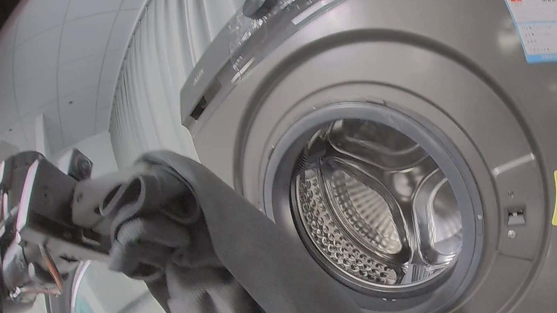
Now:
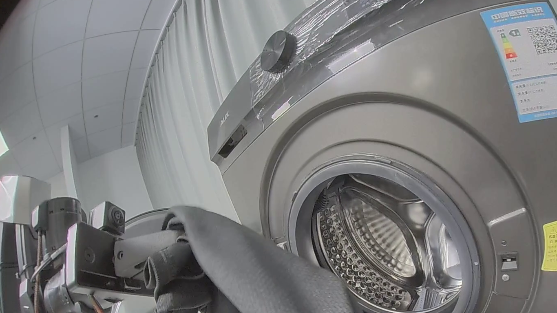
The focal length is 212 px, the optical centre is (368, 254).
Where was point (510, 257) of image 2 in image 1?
[517, 210]
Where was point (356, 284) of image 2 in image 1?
[339, 260]
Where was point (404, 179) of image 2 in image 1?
[399, 122]
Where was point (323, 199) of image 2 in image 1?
[304, 160]
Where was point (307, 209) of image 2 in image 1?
[286, 169]
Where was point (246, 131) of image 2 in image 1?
[220, 85]
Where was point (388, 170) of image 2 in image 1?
[381, 113]
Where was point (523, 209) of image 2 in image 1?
[531, 155]
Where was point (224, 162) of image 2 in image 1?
[196, 125]
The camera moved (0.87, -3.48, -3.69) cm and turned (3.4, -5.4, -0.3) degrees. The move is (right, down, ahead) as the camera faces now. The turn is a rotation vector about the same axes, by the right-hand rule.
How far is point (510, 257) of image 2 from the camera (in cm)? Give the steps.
Same point in image 1: (517, 210)
Lens distortion: too large to triangulate
Estimated depth ≈ 20.4 cm
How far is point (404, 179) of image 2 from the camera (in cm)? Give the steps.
Same point in image 1: (399, 122)
Lens distortion: too large to triangulate
Estimated depth ≈ 22.4 cm
